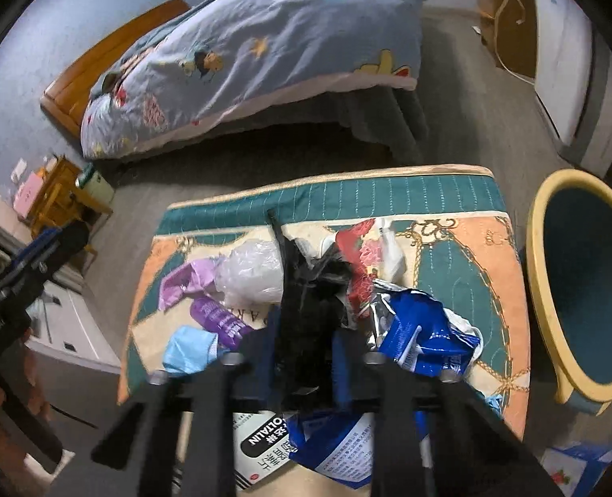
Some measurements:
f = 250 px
**Question:** If I'm looking through this camera, how far away is the spot at (x=218, y=209)?
**Answer:** Around 332 millimetres

**Question:** Estimate, in the real 3D scene, the distance from the spot at (x=141, y=123) to the black rag near (x=306, y=311).
**Answer:** Around 984 millimetres

**Question:** Who is nearer to the camera, the spot at (x=276, y=456) or the black rag near (x=306, y=311)?
**Answer:** The black rag near (x=306, y=311)

**Question:** how far away is the spot at (x=329, y=307) from the spot at (x=435, y=282)
**Answer:** Around 136 millimetres

**Question:** what depth is the spot at (x=380, y=348) at
**Answer:** Around 138 millimetres

